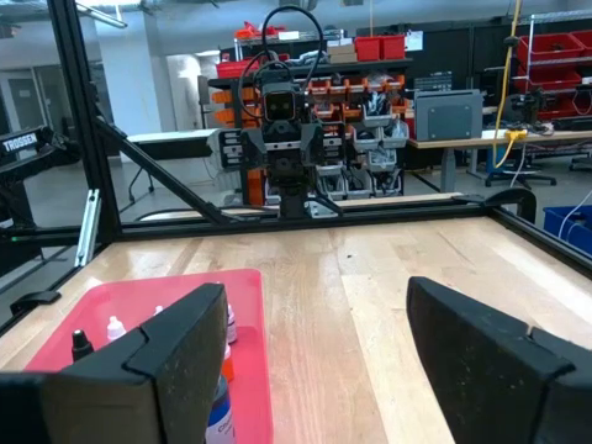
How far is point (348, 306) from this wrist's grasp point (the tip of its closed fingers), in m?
0.381

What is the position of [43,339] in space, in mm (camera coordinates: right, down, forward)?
(-300, 140, 459)

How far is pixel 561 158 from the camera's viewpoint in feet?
13.668

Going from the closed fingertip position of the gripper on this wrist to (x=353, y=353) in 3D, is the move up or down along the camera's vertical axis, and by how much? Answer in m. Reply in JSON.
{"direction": "down", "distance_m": 0.109}

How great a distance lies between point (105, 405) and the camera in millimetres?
44

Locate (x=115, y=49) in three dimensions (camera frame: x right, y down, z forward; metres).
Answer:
(-2.026, -1.928, 4.377)

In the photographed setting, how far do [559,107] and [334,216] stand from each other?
115.25 inches

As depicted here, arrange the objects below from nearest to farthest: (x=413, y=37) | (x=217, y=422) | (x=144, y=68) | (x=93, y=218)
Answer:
(x=217, y=422) → (x=93, y=218) → (x=413, y=37) → (x=144, y=68)

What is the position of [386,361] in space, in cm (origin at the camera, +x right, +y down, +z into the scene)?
(8.4, 13.1, 37.5)

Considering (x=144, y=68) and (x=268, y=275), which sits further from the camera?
(x=144, y=68)

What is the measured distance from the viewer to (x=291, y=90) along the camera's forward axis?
0.554 meters

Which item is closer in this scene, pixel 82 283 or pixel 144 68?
pixel 82 283

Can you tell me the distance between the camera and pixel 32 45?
383.0cm

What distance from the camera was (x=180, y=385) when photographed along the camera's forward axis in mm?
66

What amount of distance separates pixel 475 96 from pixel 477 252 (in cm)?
177.3

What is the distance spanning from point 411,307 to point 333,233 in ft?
2.041

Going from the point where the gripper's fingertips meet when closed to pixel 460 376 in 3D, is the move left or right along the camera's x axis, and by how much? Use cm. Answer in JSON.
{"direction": "right", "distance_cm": 2.7}

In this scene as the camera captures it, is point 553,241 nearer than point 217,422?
No

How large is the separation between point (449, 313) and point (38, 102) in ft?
16.121

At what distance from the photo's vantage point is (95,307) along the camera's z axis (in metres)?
0.516

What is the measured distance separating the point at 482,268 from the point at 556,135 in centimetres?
204.6

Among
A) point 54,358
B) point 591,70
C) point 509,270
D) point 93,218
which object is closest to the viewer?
point 54,358

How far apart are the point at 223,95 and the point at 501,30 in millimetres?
2674

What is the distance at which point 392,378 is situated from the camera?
35.2 cm

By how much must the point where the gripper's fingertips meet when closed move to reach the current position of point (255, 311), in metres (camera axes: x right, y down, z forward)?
(-0.054, 0.088, 0.367)

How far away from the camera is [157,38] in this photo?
4.343m

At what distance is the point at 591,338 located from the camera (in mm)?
393
